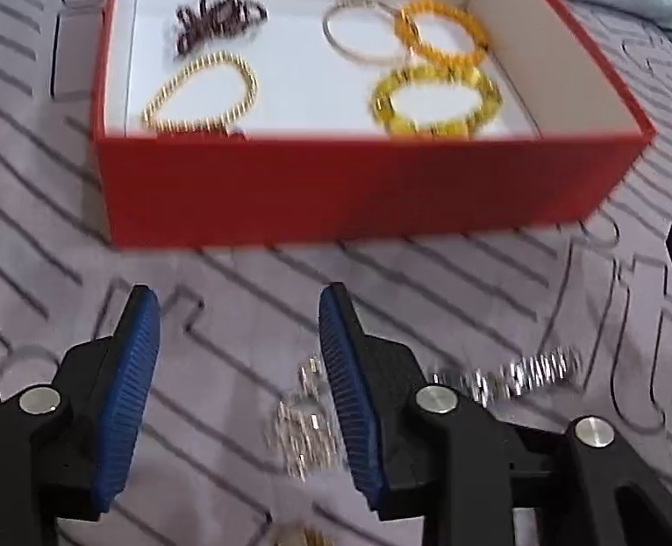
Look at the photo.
<question>For the log: distance between the surface at (511, 169) and the surface at (171, 269)?</question>
<answer>133 millimetres</answer>
<question>Tell me the distance from the viewpoint to the red box near (368, 191).</question>
<answer>187 millimetres</answer>
<question>What's the depth of the surface at (171, 269) in this frame?</question>
<answer>196 millimetres</answer>
<question>which is nearer, the surface at (46, 321) or the surface at (669, 185)</question>
<answer>The surface at (46, 321)</answer>
